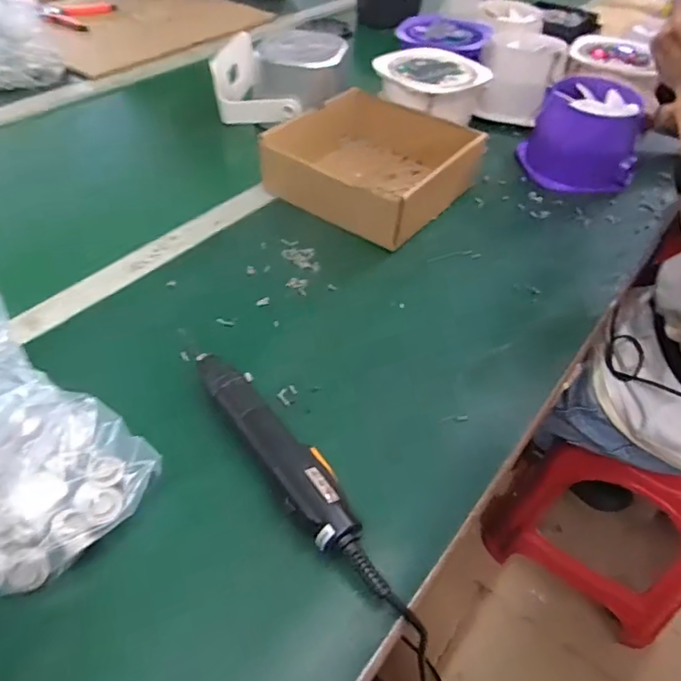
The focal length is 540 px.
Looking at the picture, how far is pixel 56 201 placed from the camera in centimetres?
74.6

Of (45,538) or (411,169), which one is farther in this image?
(411,169)

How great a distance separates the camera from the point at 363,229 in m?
0.605

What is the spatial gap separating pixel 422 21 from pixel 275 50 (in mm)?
239

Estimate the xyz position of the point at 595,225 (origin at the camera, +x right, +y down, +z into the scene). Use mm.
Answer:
(305, -137, 644)

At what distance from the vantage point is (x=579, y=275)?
22.81 inches

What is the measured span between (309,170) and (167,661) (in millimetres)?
489

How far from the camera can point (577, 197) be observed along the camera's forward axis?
0.681 m

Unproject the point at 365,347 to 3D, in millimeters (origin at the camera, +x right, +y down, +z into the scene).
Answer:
(23, 6, 504)

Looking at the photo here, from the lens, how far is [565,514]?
117.7 centimetres

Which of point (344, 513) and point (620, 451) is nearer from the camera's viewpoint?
point (344, 513)

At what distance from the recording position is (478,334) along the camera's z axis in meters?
0.524

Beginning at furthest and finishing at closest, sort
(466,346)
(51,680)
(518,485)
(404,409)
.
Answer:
(518,485)
(466,346)
(404,409)
(51,680)

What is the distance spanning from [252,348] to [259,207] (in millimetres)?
221

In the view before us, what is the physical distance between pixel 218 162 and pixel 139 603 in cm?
64.0

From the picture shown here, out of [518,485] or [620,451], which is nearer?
[620,451]

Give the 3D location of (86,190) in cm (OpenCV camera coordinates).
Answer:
(-36.0, -21.3, 76.5)

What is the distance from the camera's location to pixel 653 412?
2.220ft

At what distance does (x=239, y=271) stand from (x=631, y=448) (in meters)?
0.568

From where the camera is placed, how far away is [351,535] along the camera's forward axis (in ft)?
1.160

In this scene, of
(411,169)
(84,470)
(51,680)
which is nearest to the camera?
(51,680)

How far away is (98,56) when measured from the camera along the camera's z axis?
944mm

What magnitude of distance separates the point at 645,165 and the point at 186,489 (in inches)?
29.04
